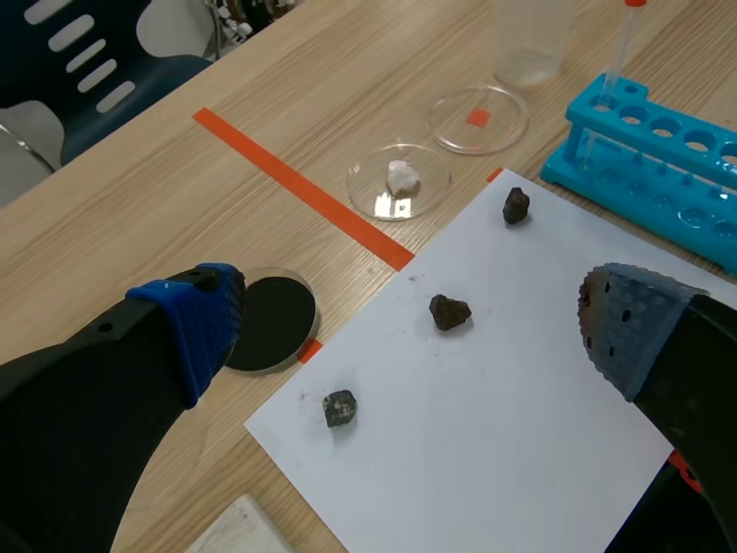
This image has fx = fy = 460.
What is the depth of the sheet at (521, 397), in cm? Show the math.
True size ≈ 21.0 cm
Edge pixels: (399, 272), (631, 509)
Apparent size = √((631 - 399)² + (509 - 272)²) = 332 px
Depth = focal length × true size / apparent size = 460 × 21.0 / 332 = 29.1 cm
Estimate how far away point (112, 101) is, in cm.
106.0
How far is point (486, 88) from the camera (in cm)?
44.9
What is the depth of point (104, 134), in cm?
101.8
